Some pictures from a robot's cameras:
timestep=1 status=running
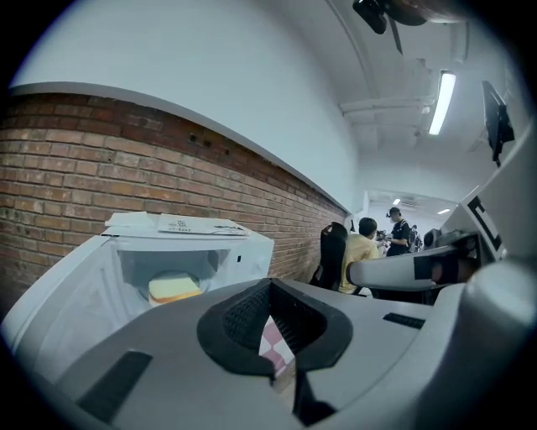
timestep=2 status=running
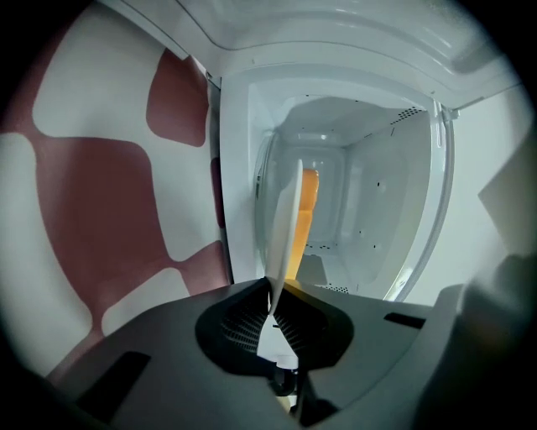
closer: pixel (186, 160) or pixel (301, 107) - Pixel (186, 160)
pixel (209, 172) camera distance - 106 mm
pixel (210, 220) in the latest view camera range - 114 mm
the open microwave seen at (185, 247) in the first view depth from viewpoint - 257 mm
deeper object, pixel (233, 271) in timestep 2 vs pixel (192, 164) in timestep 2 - Pixel (233, 271) in timestep 2
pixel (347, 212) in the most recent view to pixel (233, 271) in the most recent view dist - 305 mm
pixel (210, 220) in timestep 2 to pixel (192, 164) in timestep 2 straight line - 53 mm
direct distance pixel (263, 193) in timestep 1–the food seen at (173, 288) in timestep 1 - 736 mm
